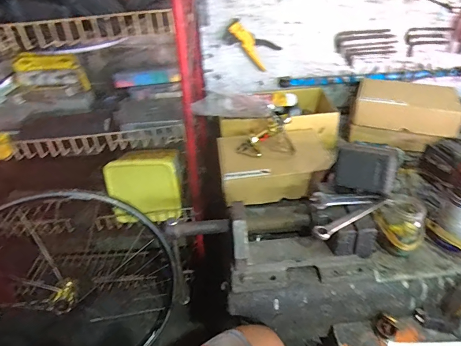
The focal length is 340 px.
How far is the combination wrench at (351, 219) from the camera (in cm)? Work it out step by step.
Opposite edges: (312, 234), (394, 201)
Real size across the view ≈ 15.8 cm
Size in pixels = sqrt((394 - 312)^2 + (234 - 201)^2) = 88 px
Depth = focal length * real size / size in pixels = 340 * 15.8 / 88 = 61.0 cm
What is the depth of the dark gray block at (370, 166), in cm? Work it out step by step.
Opposite edges: (333, 167), (398, 167)
Real size across the view ≈ 13.1 cm
Size in pixels = 398 - 333 = 65 px
Depth = focal length * real size / size in pixels = 340 * 13.1 / 65 = 68.5 cm
